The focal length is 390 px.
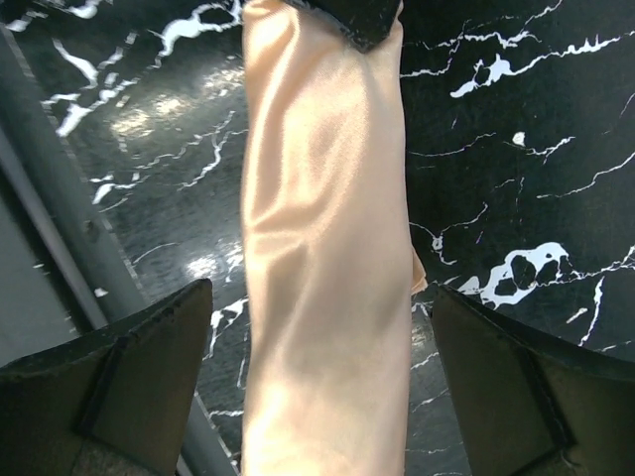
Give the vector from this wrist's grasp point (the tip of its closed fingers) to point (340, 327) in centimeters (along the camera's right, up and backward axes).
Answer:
(0.9, -1.5, -0.5)

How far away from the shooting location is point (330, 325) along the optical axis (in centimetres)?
15.4

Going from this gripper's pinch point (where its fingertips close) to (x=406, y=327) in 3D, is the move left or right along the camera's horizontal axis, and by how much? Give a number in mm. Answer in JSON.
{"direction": "right", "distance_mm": 36}

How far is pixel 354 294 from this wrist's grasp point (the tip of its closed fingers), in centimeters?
1.5

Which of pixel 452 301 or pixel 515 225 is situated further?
pixel 515 225

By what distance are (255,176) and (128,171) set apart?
0.259ft

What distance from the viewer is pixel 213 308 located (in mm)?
199

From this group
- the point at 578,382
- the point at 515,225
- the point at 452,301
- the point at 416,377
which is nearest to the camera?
the point at 578,382

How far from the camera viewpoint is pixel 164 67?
17.3 cm

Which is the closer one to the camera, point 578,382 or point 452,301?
point 578,382

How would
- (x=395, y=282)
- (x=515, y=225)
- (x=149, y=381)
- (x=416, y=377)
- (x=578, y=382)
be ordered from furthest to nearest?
(x=416, y=377) > (x=515, y=225) > (x=395, y=282) > (x=149, y=381) > (x=578, y=382)

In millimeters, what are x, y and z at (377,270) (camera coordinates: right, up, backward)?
(22, -11, -153)

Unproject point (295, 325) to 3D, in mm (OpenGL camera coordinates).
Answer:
(-10, -33, -152)

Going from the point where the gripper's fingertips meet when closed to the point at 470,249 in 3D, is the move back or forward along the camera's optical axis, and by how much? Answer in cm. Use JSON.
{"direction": "forward", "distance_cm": 3.4}

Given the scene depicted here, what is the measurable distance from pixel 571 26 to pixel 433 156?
2.95 inches

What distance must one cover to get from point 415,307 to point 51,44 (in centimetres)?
20.9

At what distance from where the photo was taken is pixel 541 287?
0.18 m

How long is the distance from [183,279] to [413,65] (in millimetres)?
148

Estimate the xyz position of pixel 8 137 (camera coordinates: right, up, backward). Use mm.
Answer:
(-151, 51, -185)

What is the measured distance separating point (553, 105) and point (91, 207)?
0.22m

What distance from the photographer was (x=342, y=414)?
6.23 inches

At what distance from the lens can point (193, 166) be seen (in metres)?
0.18

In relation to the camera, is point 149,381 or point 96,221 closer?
point 149,381

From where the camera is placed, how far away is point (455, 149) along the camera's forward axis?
0.17 m

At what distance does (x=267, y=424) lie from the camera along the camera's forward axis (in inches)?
6.25

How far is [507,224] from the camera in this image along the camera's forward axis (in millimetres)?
179
